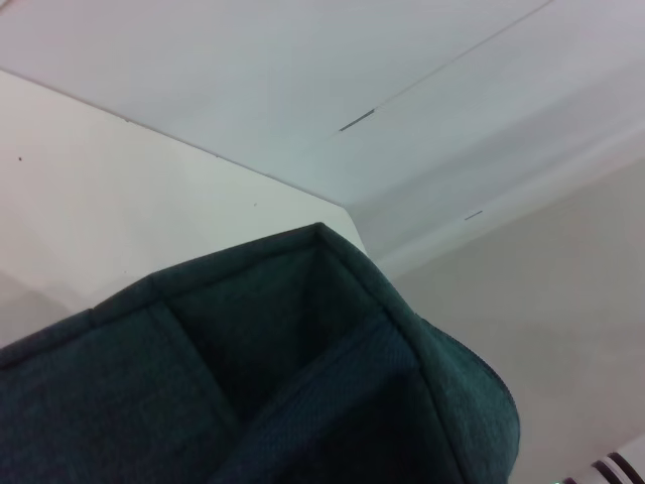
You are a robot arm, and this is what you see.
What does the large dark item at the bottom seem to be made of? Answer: Woven fabric
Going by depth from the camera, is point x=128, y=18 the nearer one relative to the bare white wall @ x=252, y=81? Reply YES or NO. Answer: YES
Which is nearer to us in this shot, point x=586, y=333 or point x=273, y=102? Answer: point x=273, y=102
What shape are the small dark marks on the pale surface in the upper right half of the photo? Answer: Short, thin straight lines
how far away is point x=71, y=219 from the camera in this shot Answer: approximately 38.1 cm
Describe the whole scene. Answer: A dark teal fabric item with seams and edging fills the lower part of the view. Behind it are plain white and pale grey surfaces with a few thin dark lines and small specks. A bit of something with black and white stripes shows in the bottom right corner.
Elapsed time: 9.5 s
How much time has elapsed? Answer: 9.5 s
